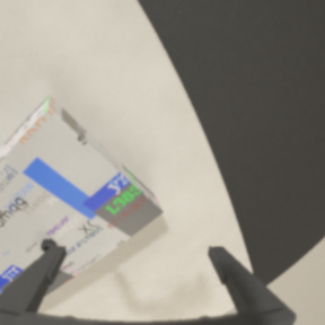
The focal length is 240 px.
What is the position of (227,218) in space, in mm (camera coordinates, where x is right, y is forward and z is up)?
(69, 240, -58)

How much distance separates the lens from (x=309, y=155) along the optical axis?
5.961ft

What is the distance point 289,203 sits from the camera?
6.931ft

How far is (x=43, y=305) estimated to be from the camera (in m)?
0.210

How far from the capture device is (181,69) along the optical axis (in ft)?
3.282

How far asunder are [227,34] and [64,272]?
1.146 m

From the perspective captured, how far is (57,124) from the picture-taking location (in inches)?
4.05

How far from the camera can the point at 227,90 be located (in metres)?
1.153

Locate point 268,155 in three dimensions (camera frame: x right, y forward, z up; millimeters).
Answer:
(754, 1562, 56)

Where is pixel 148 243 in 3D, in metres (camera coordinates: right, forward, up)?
(-0.012, 0.211, -0.075)

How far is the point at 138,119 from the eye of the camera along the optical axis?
14.3cm

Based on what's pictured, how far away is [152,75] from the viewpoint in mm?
132

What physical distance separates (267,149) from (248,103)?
1.431 feet

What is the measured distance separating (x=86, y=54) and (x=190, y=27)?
970 mm

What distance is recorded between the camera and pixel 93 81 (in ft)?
0.394

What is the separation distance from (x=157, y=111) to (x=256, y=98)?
4.201 feet
